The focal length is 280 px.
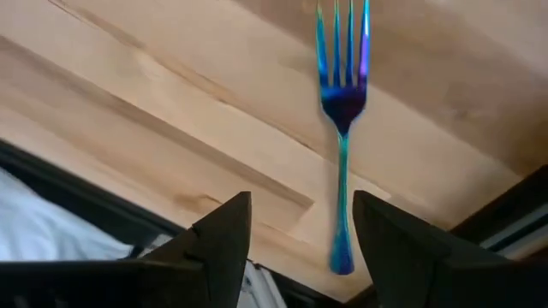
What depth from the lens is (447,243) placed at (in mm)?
65

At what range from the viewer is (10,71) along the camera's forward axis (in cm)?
19.2

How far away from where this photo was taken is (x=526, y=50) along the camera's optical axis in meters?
0.128

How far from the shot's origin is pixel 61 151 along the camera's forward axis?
228 mm

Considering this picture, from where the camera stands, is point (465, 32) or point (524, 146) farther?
point (524, 146)

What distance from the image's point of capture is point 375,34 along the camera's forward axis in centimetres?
13.7

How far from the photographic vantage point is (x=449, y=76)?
14.1 centimetres

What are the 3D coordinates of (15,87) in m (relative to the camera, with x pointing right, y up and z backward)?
(-0.191, 0.048, -0.200)

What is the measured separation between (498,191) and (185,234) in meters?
0.189

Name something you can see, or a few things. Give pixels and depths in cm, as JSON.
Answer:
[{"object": "blue fork", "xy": [343, 128], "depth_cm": 16.7}]

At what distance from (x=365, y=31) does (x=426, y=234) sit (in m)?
0.105

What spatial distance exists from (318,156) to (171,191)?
12.7 cm

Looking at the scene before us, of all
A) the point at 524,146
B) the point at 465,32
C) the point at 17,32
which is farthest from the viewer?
the point at 17,32

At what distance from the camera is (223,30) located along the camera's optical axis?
0.149 metres

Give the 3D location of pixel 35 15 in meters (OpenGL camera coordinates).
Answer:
(-0.146, 0.083, -0.166)

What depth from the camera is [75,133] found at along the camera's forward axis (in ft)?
0.700

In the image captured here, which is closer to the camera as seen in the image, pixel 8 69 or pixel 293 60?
pixel 293 60

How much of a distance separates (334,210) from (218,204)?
9.2 centimetres
